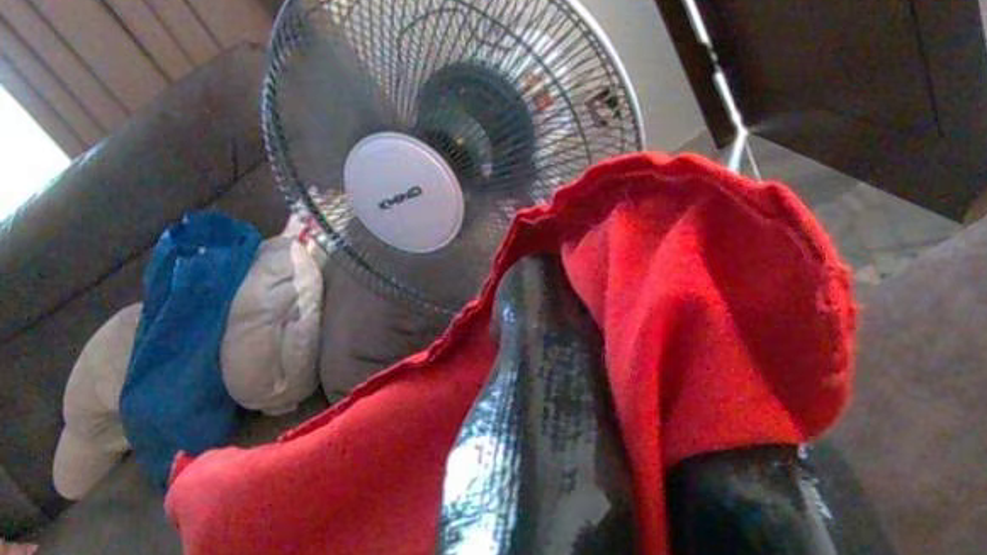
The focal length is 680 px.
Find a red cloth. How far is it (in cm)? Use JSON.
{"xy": [710, 282], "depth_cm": 6.4}
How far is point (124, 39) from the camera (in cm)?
141.6
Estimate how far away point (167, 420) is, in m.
0.980
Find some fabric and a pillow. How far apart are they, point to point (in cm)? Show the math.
Fabric: at (179, 406), depth ≈ 98.6 cm
Pillow: at (269, 347), depth ≈ 100.0 cm
Difference in the image plane ≈ 15.3 cm
Depth difference = 100.0 - 98.6 = 1.4 cm
Total distance = √(difference in the image plane² + depth difference²) = √(15.3² + 1.4²) = 15.4 cm
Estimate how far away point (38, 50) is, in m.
1.361
